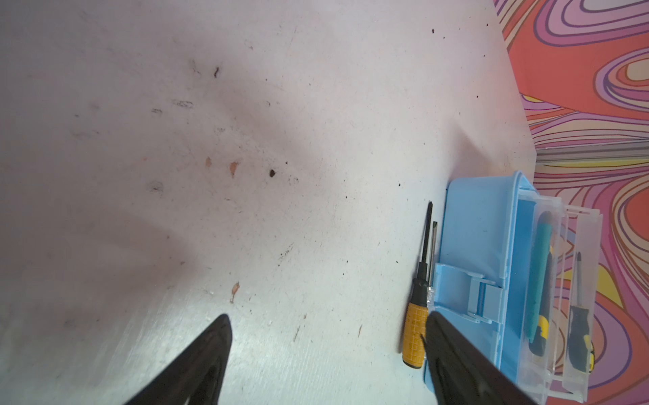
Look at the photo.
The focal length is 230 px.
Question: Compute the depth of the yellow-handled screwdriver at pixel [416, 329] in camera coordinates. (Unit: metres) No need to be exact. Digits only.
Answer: 0.23

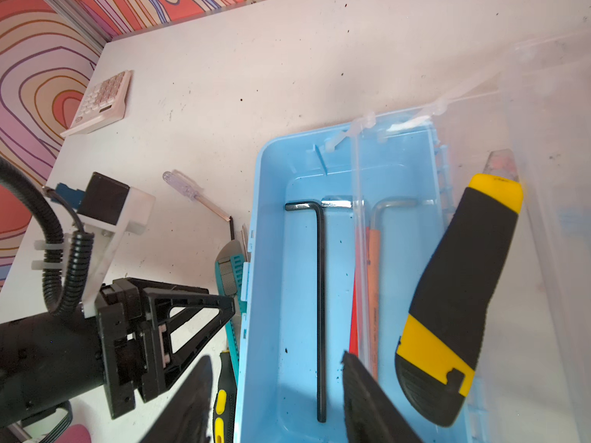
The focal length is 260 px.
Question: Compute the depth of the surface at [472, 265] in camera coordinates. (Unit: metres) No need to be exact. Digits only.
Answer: 0.16

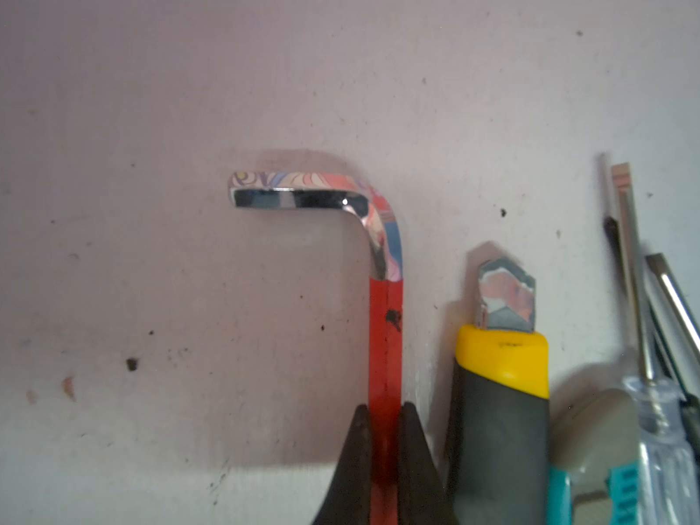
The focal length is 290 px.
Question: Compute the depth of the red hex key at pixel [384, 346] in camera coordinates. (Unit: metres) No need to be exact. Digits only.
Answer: 0.09

